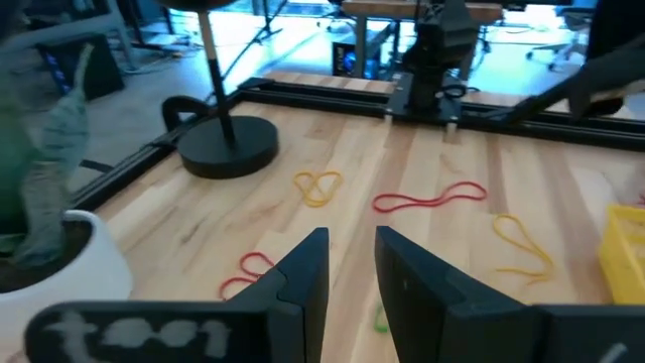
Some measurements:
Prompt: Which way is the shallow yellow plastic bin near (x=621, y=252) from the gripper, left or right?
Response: right

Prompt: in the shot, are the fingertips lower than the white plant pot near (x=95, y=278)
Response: no

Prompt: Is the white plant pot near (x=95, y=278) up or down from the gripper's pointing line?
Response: down

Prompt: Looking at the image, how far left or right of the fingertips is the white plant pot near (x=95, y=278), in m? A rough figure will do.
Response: 0.20m to the left

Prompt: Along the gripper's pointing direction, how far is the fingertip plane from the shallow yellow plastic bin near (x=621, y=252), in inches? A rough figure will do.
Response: roughly 6in

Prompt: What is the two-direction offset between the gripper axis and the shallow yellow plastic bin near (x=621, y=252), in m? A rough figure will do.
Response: 0.25m to the right and 0.09m down

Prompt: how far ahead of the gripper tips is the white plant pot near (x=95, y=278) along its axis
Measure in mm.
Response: roughly 128mm

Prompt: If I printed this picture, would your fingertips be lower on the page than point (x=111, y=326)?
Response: no

